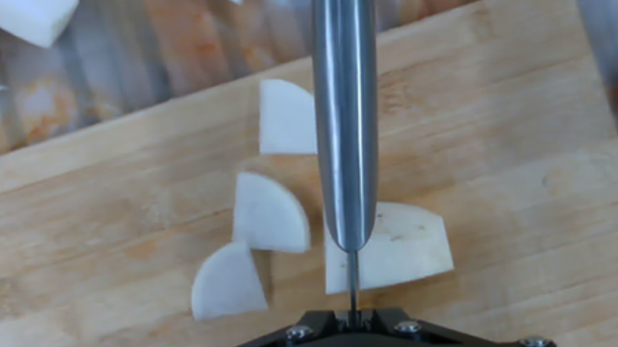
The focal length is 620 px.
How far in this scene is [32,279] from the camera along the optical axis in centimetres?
31.8

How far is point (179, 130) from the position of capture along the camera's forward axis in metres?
0.304

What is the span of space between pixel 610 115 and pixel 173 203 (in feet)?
0.685

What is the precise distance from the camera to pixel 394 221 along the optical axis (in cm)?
27.4

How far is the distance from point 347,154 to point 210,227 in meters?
0.157

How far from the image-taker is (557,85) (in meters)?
0.279

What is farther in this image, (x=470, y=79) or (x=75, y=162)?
(x=75, y=162)

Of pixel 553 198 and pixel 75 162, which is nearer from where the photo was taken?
pixel 553 198

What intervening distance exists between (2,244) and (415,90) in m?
0.214

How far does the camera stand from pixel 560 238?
283 millimetres

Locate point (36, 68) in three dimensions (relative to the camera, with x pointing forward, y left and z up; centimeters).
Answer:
(33.0, 13.8, 5.4)

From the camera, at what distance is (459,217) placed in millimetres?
289

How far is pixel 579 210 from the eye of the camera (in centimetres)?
28.1

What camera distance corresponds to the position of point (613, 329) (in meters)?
0.283

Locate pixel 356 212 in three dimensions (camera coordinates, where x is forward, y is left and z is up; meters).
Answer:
(0.167, -0.013, -0.010)

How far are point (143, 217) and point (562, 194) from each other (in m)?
0.198

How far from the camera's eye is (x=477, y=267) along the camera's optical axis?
0.289 metres

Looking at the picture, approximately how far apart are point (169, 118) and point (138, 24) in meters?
0.054

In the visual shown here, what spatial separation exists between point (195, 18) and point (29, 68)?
89mm

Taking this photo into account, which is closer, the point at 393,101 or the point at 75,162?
the point at 393,101

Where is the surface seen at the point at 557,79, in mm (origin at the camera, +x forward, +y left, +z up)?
(279, -114, 43)
